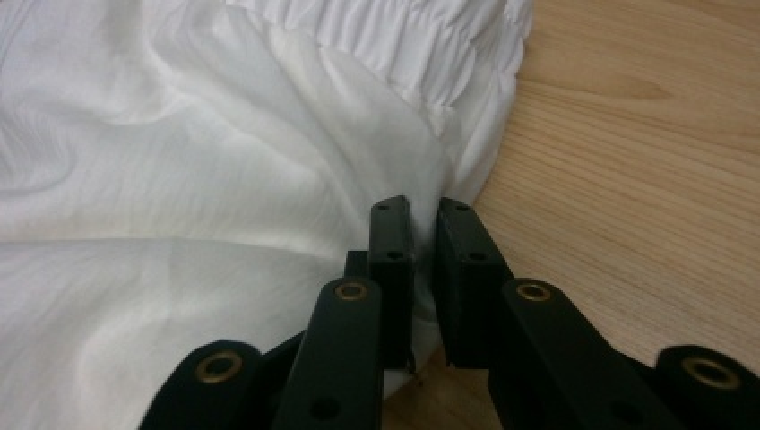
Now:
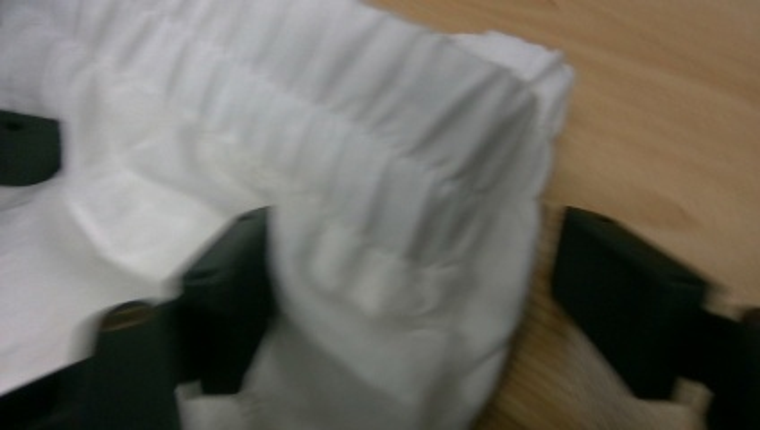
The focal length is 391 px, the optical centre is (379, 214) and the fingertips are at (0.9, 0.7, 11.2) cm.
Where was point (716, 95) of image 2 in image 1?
[679, 10]
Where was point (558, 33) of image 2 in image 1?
out of view
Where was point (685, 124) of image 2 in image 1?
[656, 30]
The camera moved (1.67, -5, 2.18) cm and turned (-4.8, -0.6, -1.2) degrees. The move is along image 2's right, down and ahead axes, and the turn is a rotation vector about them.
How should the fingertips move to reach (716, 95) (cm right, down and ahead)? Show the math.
Match in image 1: (679, 10)
Lens distortion: small
Without the rotation = (679, 10) rotated by (4.8, 0.6, 1.2) degrees = (705, -29)
Shift in y = -29 − 95 = -124 px
Pixels from centre = -29 − 214 = -243 px
Depth = (focal length × move down − pixels from centre × move ahead) / shift = (391 × (-5) − (-243) × 2.18) / (-124) = (-1955 − (-529.74)) / (-124) = -1425.26 / (-124) = 11.5 cm
Right of the camera = (x − centre x) × depth / focal length = (716 − 379) × 11.5 / 391 = 9.9 cm
Down from the camera = (y − centre y) × depth / focal length = (95 − 214) × 11.5 / 391 = -3.5 cm
From the fingertips = (right, down, depth) − fingertips = (9.9, -3.5, 11.5) − (0.9, 0.7, 11.2) = (9.0, -4.2, 0.3) cm
Between the fingers? no
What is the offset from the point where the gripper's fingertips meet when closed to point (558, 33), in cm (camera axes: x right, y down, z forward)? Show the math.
Match in image 1: out of view, so can't triangulate
Estimated depth ≈ 13.7 cm
Right of the camera = (x − centre x) × depth / focal length = (558 − 379) × 13.7 / 391 = 6.3 cm
Down from the camera = (y − centre y) × depth / focal length = (33 − 214) × 13.7 / 391 = -6.3 cm
From the fingertips = (right, down, depth) − fingertips = (6.3, -6.3, 13.7) − (0.9, 0.7, 11.2) = (5.4, -7.0, 2.5) cm
Between the fingers? no
